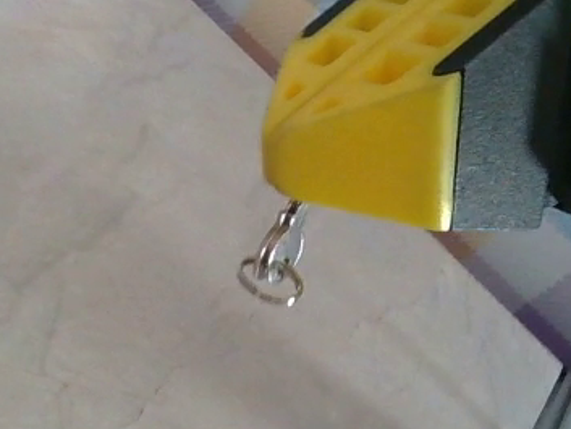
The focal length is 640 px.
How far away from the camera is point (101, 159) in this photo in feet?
1.822

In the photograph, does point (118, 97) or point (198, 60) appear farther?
point (198, 60)

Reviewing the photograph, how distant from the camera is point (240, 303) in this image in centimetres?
53.0

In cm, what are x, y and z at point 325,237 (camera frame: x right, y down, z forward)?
(3.9, 2.3, 65.4)

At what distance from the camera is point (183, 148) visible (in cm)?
62.7

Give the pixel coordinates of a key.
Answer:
[282, 242]

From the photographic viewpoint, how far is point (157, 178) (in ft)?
1.894

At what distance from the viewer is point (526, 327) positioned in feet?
2.607

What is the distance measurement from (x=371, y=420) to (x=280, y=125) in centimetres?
43.4

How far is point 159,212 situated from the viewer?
54.9 cm

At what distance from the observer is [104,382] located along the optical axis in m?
0.414

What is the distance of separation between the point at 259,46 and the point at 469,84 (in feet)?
2.608

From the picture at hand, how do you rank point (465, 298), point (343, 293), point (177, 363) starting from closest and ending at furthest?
point (177, 363) < point (343, 293) < point (465, 298)

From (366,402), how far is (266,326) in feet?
0.343

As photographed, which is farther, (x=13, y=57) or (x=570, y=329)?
(x=570, y=329)

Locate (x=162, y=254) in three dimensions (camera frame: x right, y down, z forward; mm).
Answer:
(-102, 33, 519)

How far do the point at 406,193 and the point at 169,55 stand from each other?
0.635 m

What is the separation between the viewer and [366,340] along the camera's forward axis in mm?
581
